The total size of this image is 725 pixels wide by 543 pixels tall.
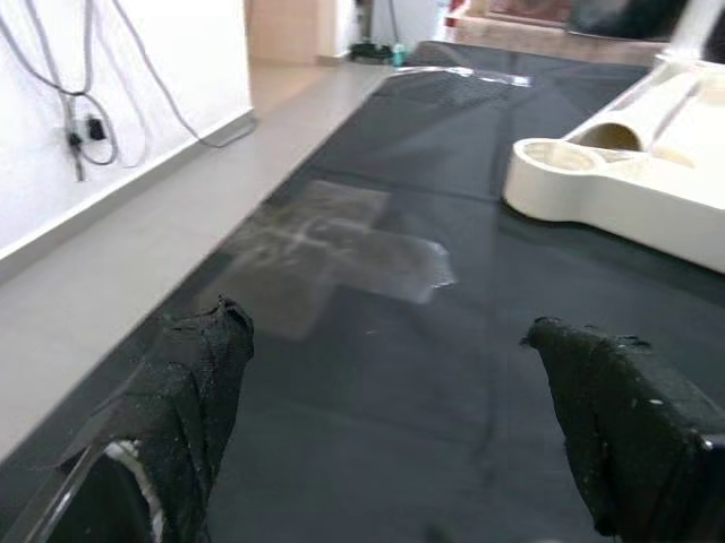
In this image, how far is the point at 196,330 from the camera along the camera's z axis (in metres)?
0.08

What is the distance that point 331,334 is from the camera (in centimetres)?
21.3

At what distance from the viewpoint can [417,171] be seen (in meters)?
0.36

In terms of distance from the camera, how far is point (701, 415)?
62mm

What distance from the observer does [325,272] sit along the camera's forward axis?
24.9cm

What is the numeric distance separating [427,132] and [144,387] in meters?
0.39

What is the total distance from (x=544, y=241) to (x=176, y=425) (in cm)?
26.8

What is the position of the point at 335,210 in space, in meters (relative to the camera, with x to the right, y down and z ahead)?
(-0.023, -0.043, 0.302)

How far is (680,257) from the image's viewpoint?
28.2cm

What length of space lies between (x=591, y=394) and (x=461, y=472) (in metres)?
0.10

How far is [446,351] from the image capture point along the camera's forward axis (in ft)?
0.70

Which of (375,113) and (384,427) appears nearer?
(384,427)

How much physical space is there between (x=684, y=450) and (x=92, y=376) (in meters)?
0.20

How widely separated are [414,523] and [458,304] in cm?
11.3

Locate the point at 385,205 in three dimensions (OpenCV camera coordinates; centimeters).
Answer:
(0.9, -4.8, 31.4)

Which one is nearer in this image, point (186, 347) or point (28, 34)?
point (186, 347)

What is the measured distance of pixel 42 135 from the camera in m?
1.19

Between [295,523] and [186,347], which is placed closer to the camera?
[186,347]

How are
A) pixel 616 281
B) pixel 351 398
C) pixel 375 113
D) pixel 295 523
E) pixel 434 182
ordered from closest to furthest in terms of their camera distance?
1. pixel 295 523
2. pixel 351 398
3. pixel 616 281
4. pixel 434 182
5. pixel 375 113

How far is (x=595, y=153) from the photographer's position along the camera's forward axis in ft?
1.02

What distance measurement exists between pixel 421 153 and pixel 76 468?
1.183 ft

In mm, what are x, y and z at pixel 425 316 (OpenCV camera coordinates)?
(26, 19, 230)

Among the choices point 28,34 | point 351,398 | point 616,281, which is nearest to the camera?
point 351,398
